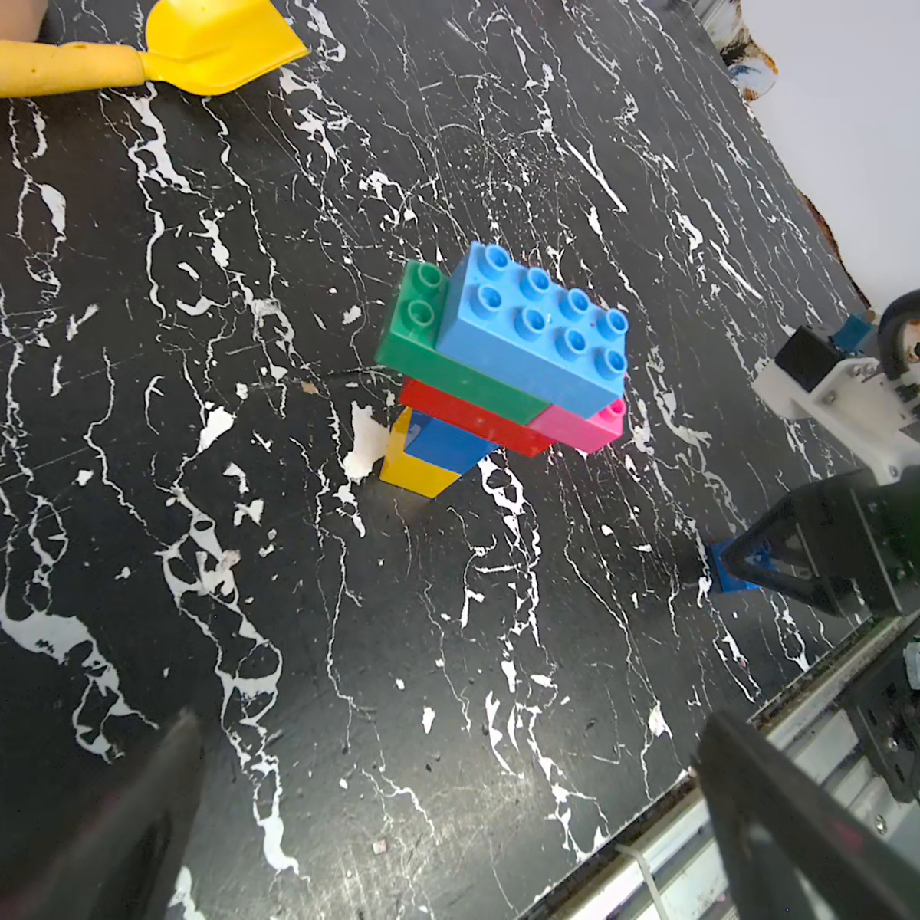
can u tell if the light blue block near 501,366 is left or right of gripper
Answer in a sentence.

Relative to the gripper, the light blue block near 501,366 is on the right.

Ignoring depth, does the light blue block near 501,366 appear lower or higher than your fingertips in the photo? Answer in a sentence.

In the photo, the light blue block near 501,366 appears higher than the fingertips.

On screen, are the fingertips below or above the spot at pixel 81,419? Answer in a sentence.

The fingertips appear below the spot at pixel 81,419 in the picture.

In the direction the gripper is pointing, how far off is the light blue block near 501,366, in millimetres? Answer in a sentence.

The remaining forward travel before the fingers are even with the light blue block near 501,366 is 101 millimetres.

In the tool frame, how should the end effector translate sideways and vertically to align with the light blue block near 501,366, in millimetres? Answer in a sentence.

To line the gripper up with the light blue block near 501,366 in its own frame, it should move 15 millimetres to the right and 34 millimetres up.

